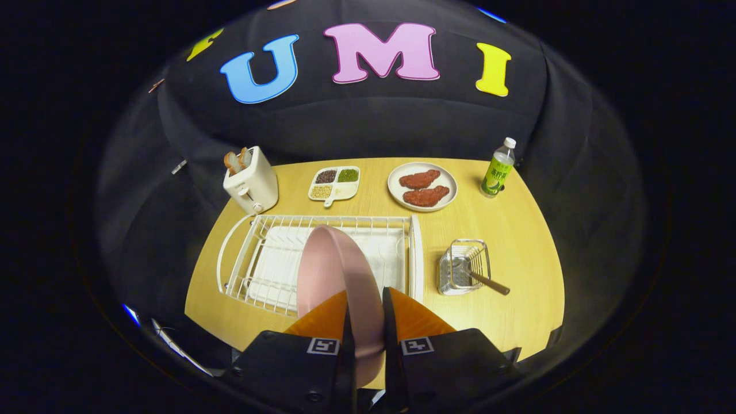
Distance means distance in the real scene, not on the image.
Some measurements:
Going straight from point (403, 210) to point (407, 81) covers 47.9 cm.
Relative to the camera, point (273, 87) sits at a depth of 43.0 cm.
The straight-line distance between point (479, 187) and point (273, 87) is 79.3 cm.
